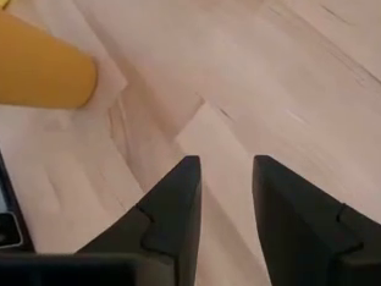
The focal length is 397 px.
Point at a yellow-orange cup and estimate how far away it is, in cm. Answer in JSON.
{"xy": [7, 61], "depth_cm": 30.8}
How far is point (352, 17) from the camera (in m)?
0.253
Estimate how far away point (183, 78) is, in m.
0.328
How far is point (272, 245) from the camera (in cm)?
9.1
